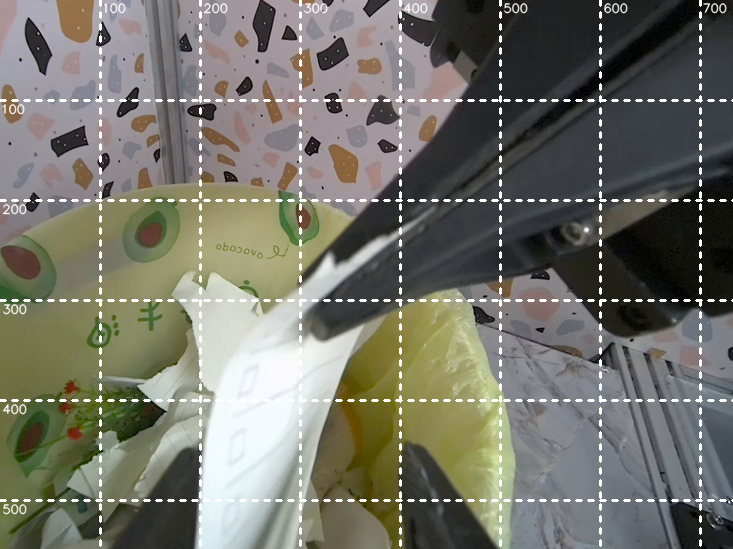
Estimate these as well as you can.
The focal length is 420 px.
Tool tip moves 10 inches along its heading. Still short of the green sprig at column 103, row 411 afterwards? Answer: no
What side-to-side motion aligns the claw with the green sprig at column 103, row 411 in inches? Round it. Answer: left 5
